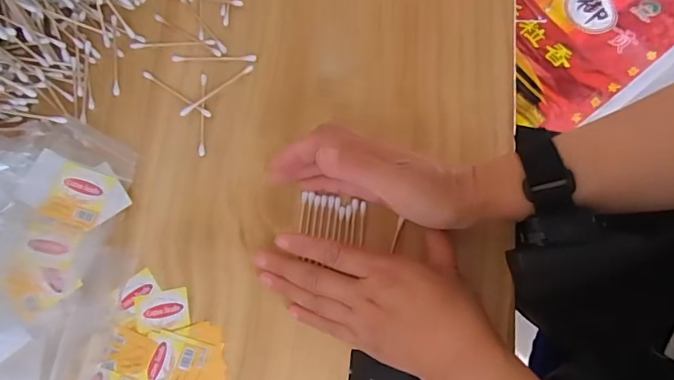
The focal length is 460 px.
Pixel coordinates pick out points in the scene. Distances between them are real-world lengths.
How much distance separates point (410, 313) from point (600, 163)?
0.14 metres

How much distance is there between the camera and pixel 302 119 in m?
0.38

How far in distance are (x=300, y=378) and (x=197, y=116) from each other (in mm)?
220

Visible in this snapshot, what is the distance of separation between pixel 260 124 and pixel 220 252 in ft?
0.36

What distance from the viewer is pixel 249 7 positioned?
1.320ft

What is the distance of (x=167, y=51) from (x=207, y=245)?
0.17 m

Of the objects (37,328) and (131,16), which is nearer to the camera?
(37,328)

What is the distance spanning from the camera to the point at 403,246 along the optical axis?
0.32 m

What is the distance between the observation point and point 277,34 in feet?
1.30

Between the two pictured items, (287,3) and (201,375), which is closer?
(201,375)

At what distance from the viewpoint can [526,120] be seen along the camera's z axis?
0.91m

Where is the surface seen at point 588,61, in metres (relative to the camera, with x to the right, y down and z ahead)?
(0.532, -0.270, 0.965)

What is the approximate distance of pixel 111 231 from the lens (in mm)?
348

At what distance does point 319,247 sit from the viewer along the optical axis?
0.32 metres

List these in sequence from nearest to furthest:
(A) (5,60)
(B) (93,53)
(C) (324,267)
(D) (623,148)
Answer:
1. (D) (623,148)
2. (C) (324,267)
3. (A) (5,60)
4. (B) (93,53)

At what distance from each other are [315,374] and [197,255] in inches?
4.98

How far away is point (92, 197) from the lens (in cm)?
35.1

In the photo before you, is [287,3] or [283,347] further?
[287,3]

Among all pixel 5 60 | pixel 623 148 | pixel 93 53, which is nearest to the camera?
pixel 623 148

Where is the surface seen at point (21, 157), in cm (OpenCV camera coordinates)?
(-23.9, -2.5, 34.6)

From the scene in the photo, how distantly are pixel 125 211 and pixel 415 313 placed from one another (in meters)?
0.23

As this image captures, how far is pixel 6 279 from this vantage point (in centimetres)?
32.7

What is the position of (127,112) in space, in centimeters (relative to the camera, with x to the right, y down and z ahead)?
(-17.3, -6.4, 37.7)
